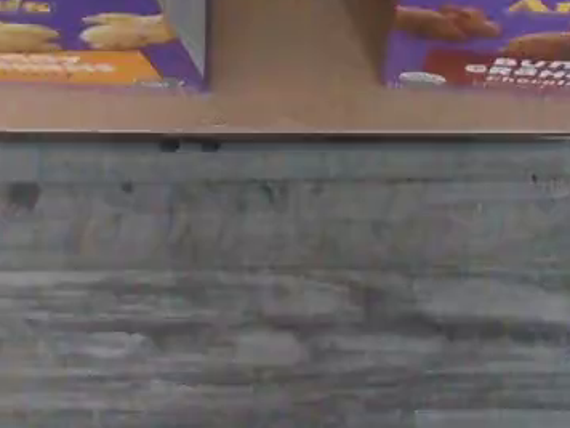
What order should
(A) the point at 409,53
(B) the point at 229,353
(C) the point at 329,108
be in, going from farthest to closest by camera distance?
(B) the point at 229,353, (C) the point at 329,108, (A) the point at 409,53

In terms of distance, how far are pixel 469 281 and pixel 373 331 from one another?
0.191 feet

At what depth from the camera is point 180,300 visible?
0.52 metres

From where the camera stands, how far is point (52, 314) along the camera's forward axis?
52.3 cm

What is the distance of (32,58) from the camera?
392mm

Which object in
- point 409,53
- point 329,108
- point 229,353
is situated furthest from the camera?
point 229,353

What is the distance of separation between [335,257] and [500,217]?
0.301 ft

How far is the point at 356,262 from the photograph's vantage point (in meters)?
0.52

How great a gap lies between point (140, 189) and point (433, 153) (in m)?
0.16

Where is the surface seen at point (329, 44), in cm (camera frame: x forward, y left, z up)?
(45.8, -2.1, 8.1)

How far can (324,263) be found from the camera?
51.9 centimetres

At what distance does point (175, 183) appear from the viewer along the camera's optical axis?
1.727 ft

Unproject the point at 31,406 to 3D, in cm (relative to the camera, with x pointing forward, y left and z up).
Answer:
(51.9, 13.5, -10.2)

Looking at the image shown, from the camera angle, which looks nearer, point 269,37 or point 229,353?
point 269,37

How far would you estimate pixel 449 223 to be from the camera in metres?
0.52

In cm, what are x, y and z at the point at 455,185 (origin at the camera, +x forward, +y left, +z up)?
(51.9, -9.2, 1.6)

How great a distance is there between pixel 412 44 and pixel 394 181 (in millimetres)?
157

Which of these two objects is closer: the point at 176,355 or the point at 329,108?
the point at 329,108

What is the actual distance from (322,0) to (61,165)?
17.3cm

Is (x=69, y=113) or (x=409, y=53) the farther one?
(x=69, y=113)

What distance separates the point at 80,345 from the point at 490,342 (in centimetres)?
21.9

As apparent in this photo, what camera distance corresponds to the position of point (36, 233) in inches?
20.75

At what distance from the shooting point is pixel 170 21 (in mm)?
345
